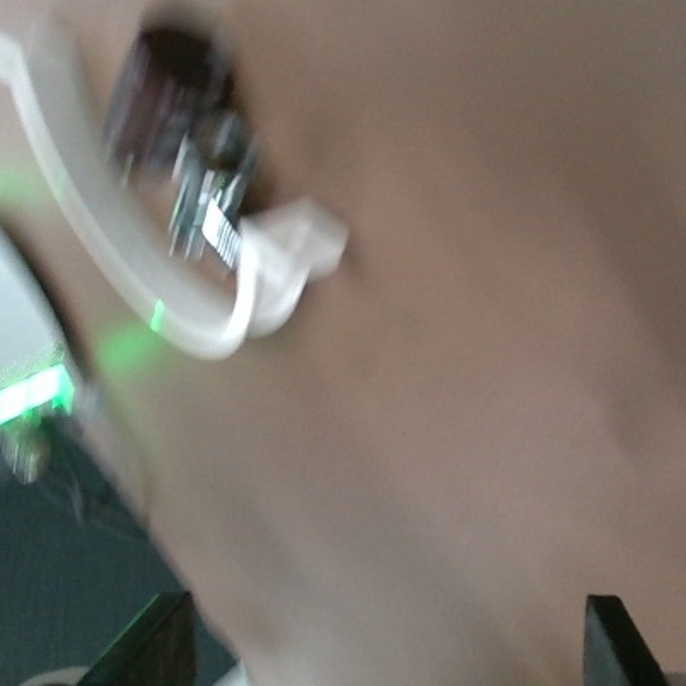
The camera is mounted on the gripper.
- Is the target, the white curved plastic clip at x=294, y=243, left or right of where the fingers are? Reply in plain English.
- I'm going with left.
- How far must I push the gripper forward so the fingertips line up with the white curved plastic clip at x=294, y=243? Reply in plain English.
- Roughly 5.3cm.
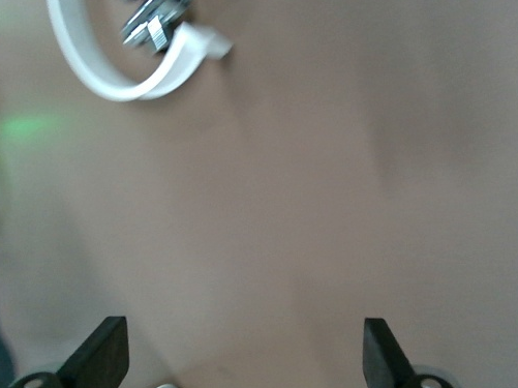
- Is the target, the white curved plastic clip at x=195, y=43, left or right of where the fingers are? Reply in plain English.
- I'm going with left.
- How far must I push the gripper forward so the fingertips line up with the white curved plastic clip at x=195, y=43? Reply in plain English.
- Roughly 10.2cm.
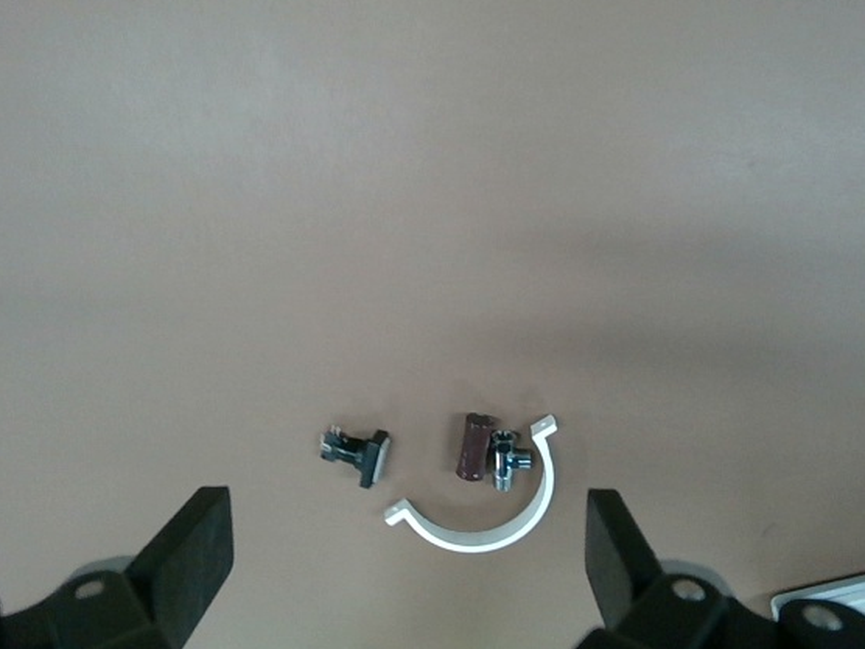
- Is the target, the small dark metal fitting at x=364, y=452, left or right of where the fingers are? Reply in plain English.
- I'm going with left.
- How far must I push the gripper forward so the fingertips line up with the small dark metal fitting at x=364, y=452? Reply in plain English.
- Roughly 41.9cm.
